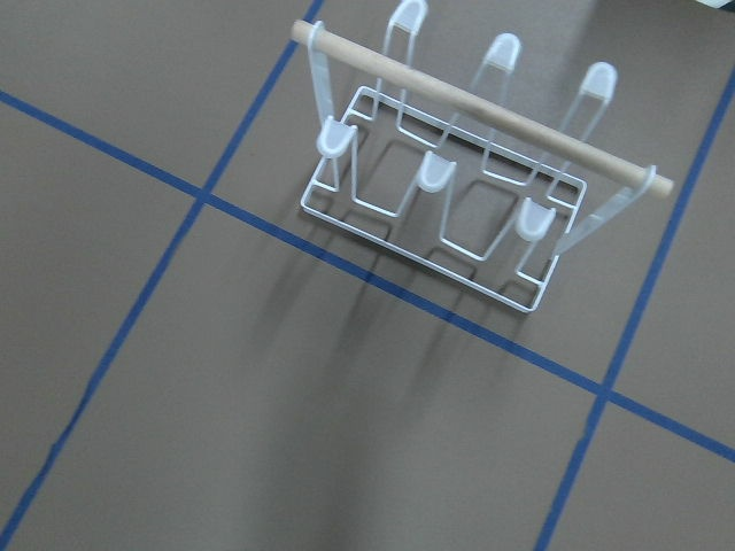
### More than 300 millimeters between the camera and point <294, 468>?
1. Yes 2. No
1

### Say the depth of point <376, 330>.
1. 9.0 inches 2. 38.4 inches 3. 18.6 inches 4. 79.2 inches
3

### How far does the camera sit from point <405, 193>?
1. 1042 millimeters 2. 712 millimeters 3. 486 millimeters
3

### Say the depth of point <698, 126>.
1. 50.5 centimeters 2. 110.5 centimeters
1

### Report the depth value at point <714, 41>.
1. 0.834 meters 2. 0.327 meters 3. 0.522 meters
3

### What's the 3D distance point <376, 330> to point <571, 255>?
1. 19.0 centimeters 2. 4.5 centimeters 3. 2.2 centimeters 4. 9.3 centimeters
1

